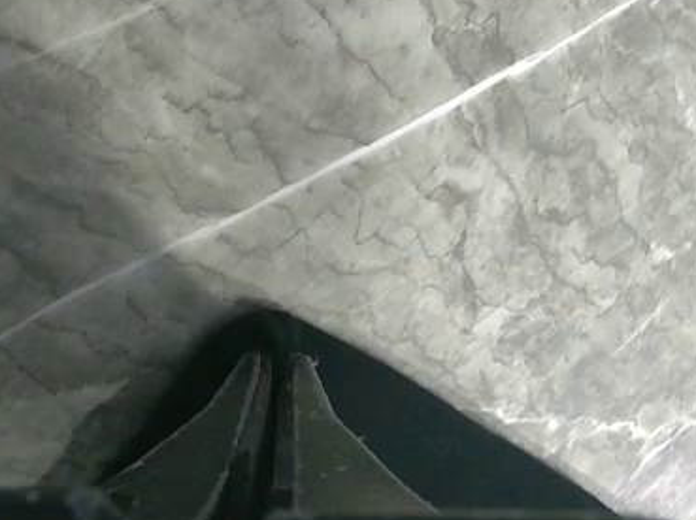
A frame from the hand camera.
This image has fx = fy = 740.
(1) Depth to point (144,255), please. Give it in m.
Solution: 0.128 meters
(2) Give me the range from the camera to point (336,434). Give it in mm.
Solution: 99 millimeters
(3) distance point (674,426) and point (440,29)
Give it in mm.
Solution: 250 millimeters
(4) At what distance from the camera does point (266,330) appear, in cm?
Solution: 15.3 centimeters
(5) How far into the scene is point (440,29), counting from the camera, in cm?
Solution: 14.6 centimeters
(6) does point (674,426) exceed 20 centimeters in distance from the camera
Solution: Yes
